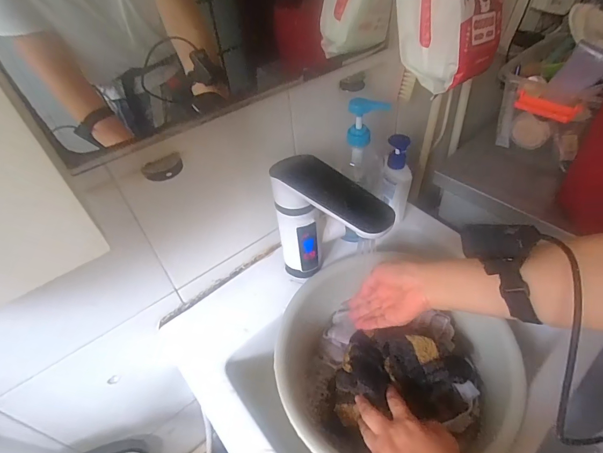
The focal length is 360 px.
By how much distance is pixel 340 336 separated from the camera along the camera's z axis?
0.605 m

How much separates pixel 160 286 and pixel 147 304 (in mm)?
33

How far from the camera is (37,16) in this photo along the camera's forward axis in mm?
727

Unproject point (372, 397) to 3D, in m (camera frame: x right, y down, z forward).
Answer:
(0.095, 0.225, 0.478)

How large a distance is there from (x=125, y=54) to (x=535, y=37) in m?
0.924

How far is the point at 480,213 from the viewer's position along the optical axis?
65.2 centimetres

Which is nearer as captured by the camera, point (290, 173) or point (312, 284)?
point (290, 173)

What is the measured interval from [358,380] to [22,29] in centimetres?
90.1

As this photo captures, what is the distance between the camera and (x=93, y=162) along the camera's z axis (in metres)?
0.392

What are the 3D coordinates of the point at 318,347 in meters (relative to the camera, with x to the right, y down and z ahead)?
(0.031, 0.202, 0.612)

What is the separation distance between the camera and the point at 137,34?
2.639 feet

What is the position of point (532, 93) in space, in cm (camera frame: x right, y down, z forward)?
(39.2, -22.6, 58.1)

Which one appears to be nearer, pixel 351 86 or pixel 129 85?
pixel 351 86

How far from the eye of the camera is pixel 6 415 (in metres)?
0.516

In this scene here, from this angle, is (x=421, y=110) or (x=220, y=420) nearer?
(x=220, y=420)

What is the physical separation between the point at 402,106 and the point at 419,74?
0.189 meters

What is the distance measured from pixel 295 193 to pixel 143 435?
61.4 cm

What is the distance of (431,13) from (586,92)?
29.1 centimetres

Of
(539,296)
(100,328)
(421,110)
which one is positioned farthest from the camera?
(421,110)

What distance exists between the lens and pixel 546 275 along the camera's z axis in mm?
328

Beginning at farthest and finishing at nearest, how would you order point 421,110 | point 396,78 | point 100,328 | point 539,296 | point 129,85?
point 129,85, point 421,110, point 396,78, point 100,328, point 539,296

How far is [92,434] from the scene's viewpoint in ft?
2.128

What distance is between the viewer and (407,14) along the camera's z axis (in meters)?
0.486
